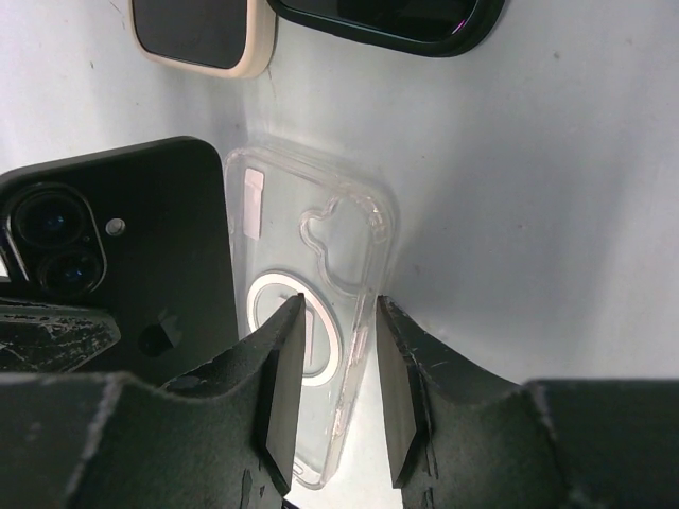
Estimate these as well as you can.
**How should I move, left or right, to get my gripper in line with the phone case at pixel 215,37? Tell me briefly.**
For the phone case at pixel 215,37, it's left.

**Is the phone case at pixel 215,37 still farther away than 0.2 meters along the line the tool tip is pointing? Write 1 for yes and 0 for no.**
0

